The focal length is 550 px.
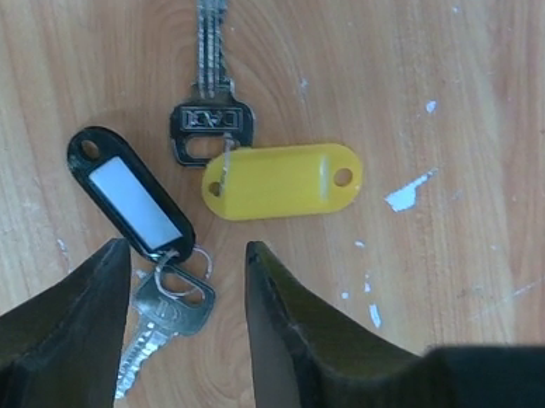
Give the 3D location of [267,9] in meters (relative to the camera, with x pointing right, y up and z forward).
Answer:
(-0.002, 0.055, 0.154)

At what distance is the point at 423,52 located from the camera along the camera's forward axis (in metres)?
0.166

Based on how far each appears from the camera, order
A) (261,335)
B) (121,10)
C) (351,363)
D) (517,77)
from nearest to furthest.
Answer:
(351,363) → (261,335) → (121,10) → (517,77)

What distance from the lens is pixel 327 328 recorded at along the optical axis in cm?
8.9

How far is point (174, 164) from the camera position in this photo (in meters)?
0.161

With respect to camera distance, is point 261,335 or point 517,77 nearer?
point 261,335

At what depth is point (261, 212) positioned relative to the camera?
16.7cm

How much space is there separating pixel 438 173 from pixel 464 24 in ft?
0.148

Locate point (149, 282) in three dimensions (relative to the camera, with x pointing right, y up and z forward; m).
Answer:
(-0.039, -0.025, 0.169)

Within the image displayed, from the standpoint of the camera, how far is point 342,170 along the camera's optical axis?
0.556 ft

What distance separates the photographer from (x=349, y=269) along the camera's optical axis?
0.182 m

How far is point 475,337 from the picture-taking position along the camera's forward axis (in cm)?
19.7

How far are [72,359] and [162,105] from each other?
90mm

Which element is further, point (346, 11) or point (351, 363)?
point (346, 11)

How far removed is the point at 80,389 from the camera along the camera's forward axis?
90mm

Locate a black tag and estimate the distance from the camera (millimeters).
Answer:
[128, 191], 154 millimeters

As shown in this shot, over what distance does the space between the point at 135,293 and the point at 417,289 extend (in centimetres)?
9.2

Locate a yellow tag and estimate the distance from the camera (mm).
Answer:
[283,180], 164 mm

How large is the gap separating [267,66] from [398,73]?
0.039 m
